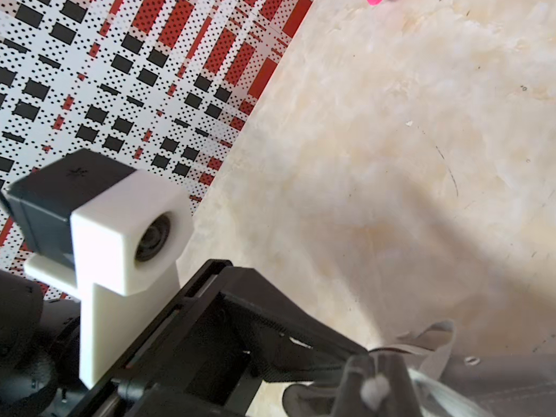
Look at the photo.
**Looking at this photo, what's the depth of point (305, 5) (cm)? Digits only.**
59.0

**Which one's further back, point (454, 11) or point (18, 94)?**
point (18, 94)

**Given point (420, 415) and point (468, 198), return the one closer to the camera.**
point (420, 415)

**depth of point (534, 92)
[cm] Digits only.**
20.2

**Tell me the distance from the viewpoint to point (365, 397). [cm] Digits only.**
8.1

